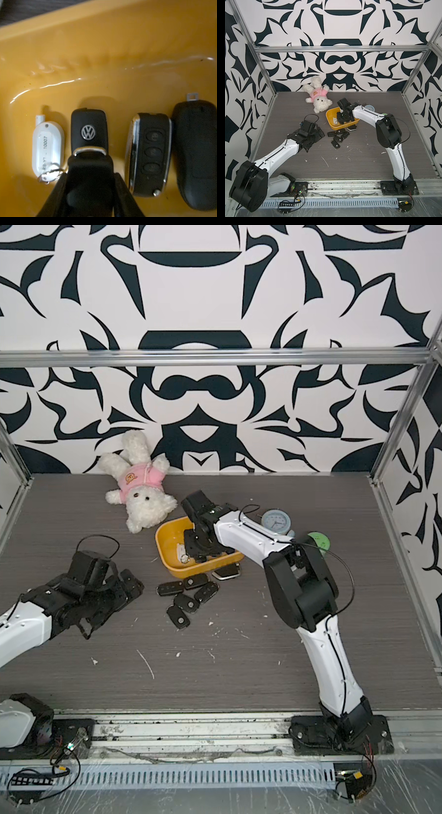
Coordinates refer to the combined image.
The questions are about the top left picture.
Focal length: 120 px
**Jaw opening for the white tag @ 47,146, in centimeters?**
2.9 cm

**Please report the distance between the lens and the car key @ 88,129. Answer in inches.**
3.8 in

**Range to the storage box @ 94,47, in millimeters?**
80 mm

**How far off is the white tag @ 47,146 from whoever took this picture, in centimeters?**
11.0 cm

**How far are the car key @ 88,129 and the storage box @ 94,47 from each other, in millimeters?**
56 mm

